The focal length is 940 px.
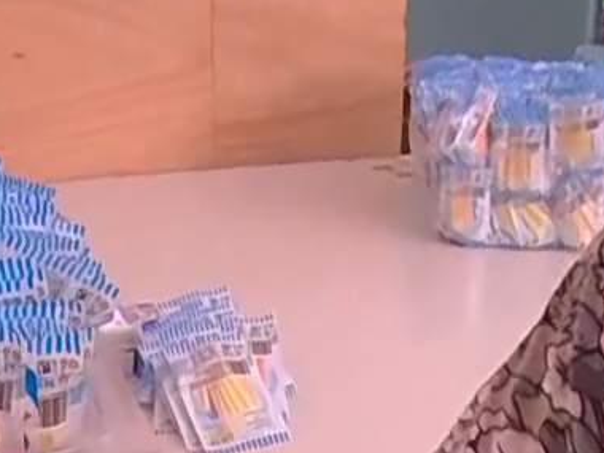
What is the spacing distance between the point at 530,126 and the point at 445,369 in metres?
0.43

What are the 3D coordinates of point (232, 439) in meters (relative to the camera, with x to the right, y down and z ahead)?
(-0.050, 0.155, 0.684)

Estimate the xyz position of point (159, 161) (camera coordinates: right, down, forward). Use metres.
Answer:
(-0.247, -0.113, 1.636)

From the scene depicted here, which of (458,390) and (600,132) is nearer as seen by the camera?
(600,132)

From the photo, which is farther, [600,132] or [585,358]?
[600,132]

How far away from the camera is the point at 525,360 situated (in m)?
0.28

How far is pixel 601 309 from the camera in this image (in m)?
0.25

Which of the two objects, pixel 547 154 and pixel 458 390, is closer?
pixel 547 154

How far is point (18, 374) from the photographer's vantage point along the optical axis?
1.409 ft

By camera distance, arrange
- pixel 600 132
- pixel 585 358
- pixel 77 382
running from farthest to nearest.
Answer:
pixel 600 132 > pixel 77 382 > pixel 585 358

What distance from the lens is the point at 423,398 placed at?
1397 millimetres

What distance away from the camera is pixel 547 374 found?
0.27m

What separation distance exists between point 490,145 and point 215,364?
1.773 feet

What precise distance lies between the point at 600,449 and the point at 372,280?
1210mm

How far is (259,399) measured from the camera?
2.313 feet

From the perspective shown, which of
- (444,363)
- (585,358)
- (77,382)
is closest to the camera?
(585,358)

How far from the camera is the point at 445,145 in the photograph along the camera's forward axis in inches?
44.55

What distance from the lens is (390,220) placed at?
5.055 ft

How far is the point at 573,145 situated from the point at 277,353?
1.639 feet

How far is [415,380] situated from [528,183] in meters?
0.41

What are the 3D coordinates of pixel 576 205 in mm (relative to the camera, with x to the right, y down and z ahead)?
(334, -25, 1131)

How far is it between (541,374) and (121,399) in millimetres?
588

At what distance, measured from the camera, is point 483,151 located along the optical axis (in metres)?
1.14
